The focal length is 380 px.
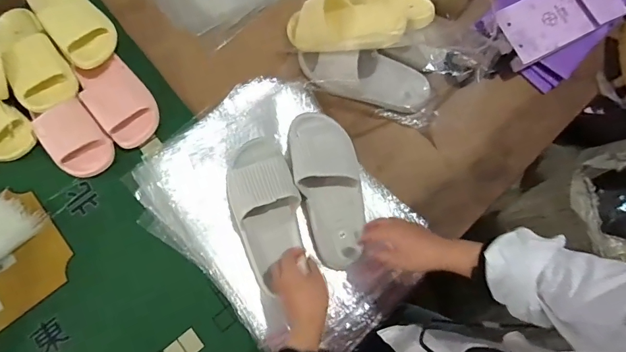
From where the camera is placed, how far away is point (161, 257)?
673mm

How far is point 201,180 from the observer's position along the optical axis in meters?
0.664

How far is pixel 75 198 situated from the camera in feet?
2.285

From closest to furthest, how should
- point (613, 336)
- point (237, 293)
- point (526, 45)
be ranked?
point (613, 336) < point (237, 293) < point (526, 45)

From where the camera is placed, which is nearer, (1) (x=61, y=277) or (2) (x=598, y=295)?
(2) (x=598, y=295)

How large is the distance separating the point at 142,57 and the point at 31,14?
0.694 feet

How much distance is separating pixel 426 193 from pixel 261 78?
1.283ft

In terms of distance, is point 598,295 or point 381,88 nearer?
point 598,295

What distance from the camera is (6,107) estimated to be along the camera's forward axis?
69.3 cm

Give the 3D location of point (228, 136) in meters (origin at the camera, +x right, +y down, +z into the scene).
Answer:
(-0.157, -0.073, 0.700)

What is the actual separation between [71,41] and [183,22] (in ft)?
0.672

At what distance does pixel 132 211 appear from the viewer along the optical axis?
26.81 inches

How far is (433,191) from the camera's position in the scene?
72.7cm

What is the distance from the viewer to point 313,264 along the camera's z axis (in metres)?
0.553

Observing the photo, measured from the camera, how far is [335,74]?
2.352ft

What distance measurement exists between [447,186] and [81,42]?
73.8 centimetres

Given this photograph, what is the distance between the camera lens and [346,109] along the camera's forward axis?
2.414 feet

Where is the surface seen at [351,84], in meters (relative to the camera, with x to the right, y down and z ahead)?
(0.073, -0.175, 0.721)

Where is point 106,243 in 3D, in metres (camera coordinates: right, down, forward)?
(-0.370, 0.121, 0.677)

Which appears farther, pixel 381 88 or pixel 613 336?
pixel 381 88

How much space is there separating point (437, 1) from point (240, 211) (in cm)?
53.9

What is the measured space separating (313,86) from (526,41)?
0.412m

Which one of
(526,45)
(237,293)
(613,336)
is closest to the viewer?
(613,336)
